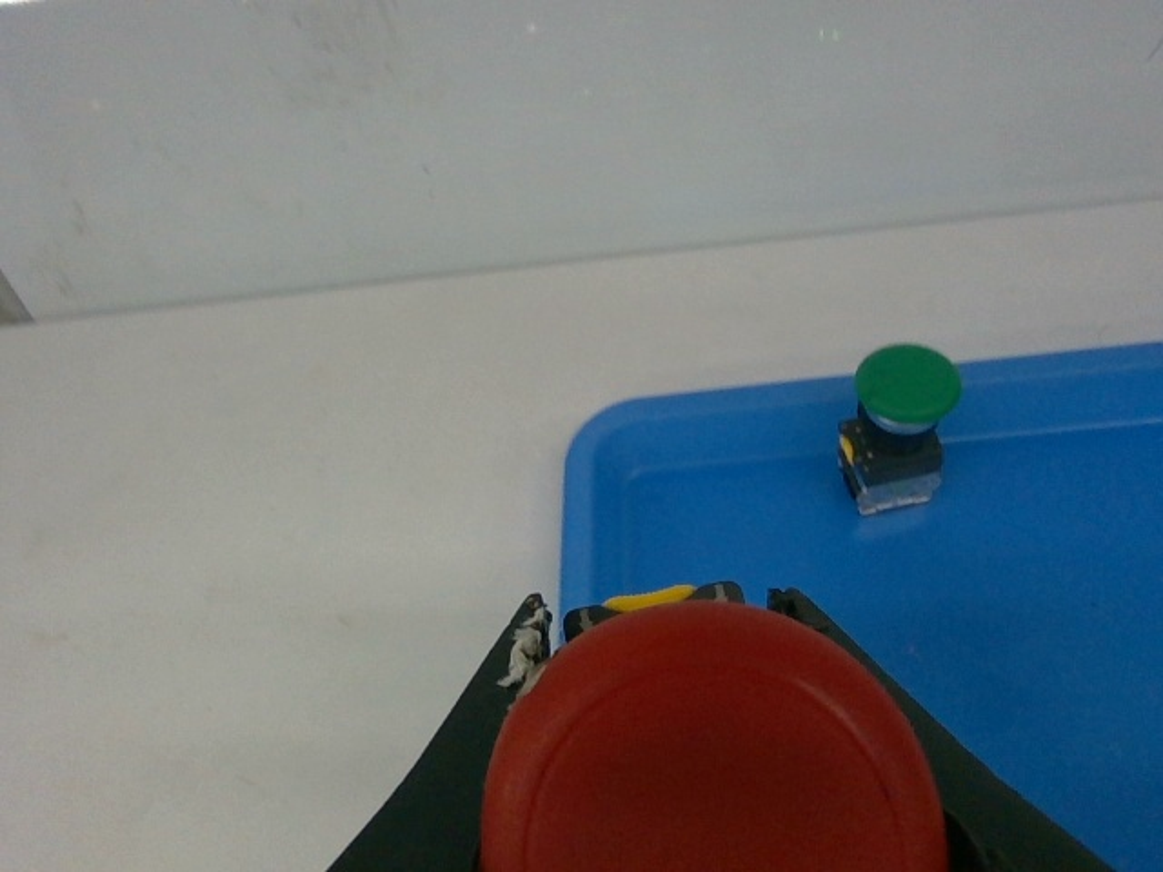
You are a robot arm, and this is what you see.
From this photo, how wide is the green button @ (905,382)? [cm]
3.7 cm
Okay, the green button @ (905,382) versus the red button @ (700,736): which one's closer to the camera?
Going with the red button.
